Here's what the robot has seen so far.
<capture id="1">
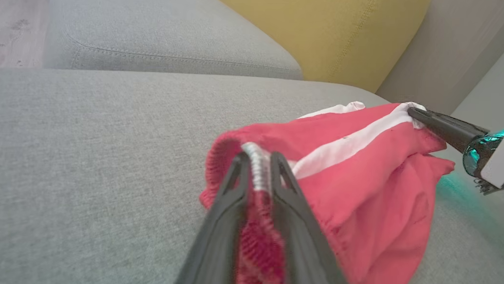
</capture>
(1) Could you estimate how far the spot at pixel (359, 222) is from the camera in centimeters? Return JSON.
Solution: {"answer_cm": 14}
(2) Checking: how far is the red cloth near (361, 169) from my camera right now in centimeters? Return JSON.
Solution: {"answer_cm": 16}
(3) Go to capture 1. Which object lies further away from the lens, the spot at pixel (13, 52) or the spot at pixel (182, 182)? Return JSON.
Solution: {"answer": "spot at pixel (13, 52)"}
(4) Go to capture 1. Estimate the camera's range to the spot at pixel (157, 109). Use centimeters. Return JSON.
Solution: {"answer_cm": 21}
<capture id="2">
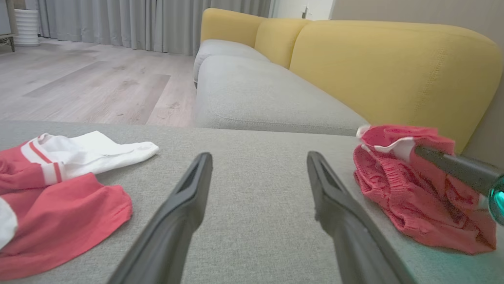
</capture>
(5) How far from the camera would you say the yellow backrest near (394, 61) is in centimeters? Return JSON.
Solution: {"answer_cm": 77}
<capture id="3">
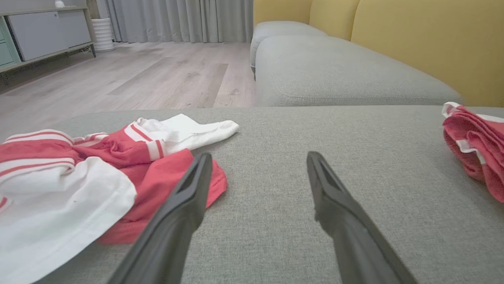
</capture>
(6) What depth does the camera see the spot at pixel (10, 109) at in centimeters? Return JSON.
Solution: {"answer_cm": 140}
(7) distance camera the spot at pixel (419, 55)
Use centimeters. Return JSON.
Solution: {"answer_cm": 87}
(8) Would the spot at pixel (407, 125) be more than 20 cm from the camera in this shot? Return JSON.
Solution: {"answer": true}
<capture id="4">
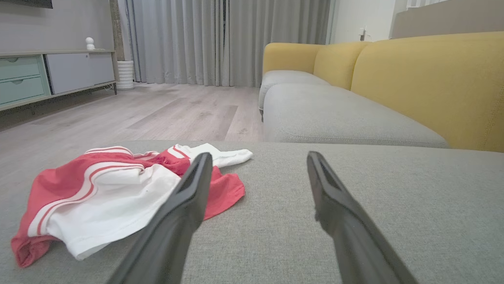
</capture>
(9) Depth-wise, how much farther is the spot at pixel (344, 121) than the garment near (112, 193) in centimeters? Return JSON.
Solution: {"answer_cm": 51}
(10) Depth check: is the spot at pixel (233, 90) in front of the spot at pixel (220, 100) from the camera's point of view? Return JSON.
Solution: {"answer": false}
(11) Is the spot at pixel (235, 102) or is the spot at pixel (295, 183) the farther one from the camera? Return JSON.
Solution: {"answer": "spot at pixel (235, 102)"}
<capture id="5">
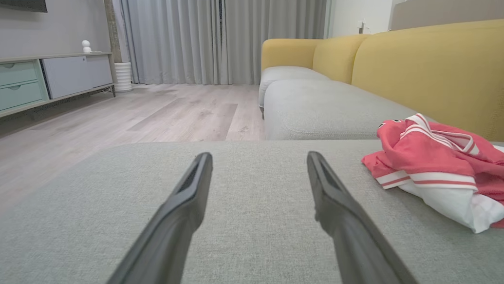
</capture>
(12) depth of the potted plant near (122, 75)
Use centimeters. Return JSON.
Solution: {"answer_cm": 302}
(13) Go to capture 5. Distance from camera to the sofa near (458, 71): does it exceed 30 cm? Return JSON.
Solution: {"answer": true}
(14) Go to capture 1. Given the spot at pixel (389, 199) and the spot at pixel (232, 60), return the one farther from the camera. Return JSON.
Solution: {"answer": "spot at pixel (232, 60)"}
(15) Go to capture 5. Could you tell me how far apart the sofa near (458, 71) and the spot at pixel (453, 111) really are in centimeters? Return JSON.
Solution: {"answer_cm": 13}
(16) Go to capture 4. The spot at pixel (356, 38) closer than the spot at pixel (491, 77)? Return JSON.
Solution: {"answer": false}
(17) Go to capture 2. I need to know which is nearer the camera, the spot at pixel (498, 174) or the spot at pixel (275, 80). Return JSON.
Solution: {"answer": "spot at pixel (498, 174)"}
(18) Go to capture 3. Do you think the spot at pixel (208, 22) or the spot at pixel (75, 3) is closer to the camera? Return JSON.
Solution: {"answer": "spot at pixel (75, 3)"}
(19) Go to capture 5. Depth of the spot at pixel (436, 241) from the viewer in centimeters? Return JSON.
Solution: {"answer_cm": 24}
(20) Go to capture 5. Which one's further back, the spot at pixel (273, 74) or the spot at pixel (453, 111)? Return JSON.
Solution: {"answer": "spot at pixel (273, 74)"}
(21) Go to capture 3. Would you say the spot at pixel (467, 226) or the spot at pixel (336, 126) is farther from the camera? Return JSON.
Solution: {"answer": "spot at pixel (336, 126)"}
